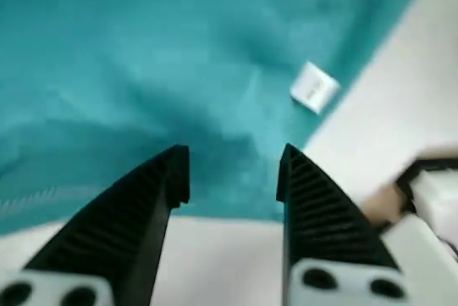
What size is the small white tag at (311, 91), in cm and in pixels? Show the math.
Actual span ≈ 1.7 cm
Edges: (302, 105), (324, 72)
Span in pixels = √((324 - 302)² + (105 - 72)²) = 40 px
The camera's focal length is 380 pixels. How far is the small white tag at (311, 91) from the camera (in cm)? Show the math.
Depth = focal length × actual span / span in pixels = 380 × 1.7 / 40 = 16.1 cm
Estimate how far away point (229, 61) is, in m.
0.151
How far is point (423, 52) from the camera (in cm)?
16.2
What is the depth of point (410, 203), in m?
0.213
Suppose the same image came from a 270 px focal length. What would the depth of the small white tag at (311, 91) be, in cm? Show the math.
Depth = focal length × actual span / span in pixels = 270 × 1.7 / 40 = 11.5 cm
